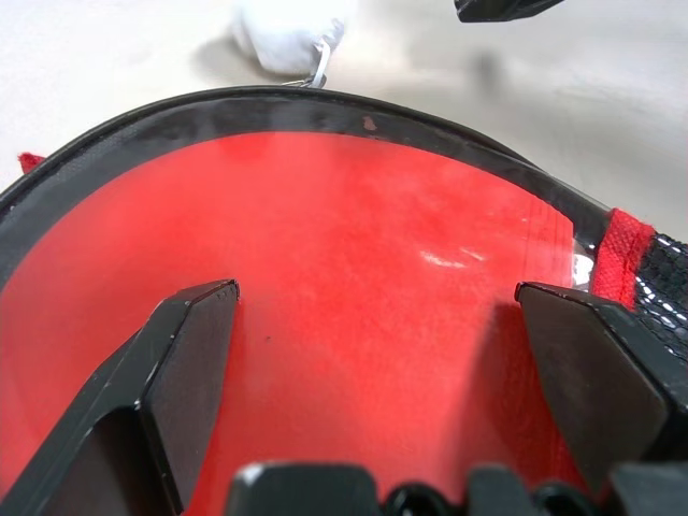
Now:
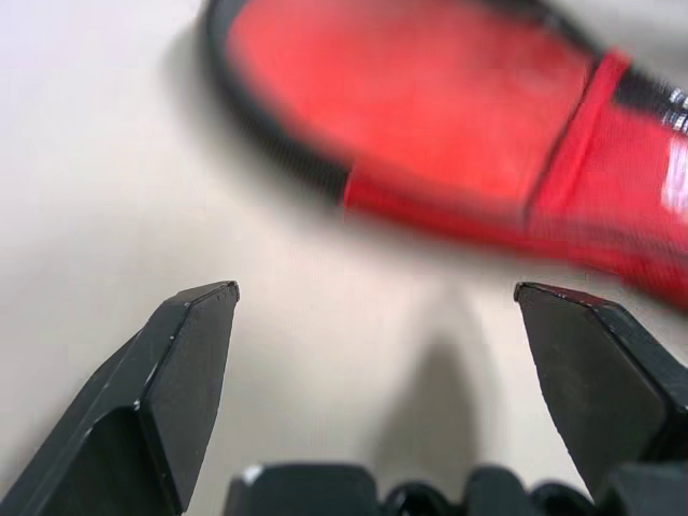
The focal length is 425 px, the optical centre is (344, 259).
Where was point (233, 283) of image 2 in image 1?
on the gripper
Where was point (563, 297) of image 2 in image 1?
on the gripper
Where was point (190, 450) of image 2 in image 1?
on the gripper
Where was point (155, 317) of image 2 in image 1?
on the gripper
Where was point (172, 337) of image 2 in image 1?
on the gripper
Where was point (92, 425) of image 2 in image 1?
on the gripper
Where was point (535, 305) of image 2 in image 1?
on the gripper
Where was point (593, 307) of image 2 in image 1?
on the gripper
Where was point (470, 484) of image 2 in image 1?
on the gripper
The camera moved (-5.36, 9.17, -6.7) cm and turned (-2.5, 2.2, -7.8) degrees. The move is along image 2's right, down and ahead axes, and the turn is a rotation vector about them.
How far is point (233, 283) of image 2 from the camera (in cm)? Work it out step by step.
In image 1: it moves with the camera, so can't triangulate
Estimated depth ~ 10.2 cm
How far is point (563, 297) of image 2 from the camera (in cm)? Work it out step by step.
In image 1: it moves with the camera, so can't triangulate
Estimated depth ~ 8.5 cm
